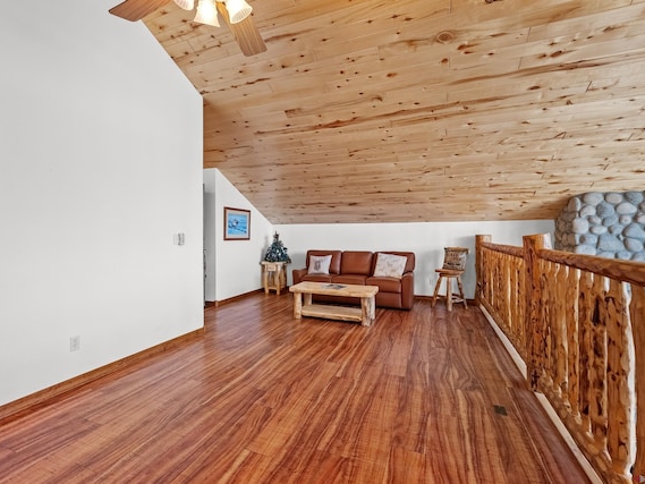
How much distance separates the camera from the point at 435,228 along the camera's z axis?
5.22 m

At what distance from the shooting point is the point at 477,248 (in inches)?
187

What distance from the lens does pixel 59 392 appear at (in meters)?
2.11

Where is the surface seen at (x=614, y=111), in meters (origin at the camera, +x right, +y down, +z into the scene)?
(2.66, -1.19, 2.83)

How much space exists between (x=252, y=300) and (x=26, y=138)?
3648 millimetres

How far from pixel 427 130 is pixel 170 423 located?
11.3 ft

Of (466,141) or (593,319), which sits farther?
(466,141)

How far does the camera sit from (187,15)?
2.60m

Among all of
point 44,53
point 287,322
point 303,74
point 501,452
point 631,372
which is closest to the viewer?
point 631,372

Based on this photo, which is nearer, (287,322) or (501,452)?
(501,452)

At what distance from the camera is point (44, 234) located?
206 cm

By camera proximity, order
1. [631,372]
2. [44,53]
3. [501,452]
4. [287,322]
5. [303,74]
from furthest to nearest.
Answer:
1. [287,322]
2. [303,74]
3. [44,53]
4. [501,452]
5. [631,372]

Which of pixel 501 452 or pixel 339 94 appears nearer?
pixel 501 452

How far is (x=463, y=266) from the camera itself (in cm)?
467

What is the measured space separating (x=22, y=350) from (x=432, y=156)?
414 cm

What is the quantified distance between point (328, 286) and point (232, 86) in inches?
106

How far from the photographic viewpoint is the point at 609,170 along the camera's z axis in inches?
140

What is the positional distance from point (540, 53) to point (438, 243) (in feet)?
10.3

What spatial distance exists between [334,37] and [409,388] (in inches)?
114

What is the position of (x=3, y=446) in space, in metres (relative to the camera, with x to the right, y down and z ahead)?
(-1.74, 1.11, 1.58)

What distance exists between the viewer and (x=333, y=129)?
3519 mm

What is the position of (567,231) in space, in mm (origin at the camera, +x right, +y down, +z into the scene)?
(3335, -141, 4223)

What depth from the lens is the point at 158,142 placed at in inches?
113
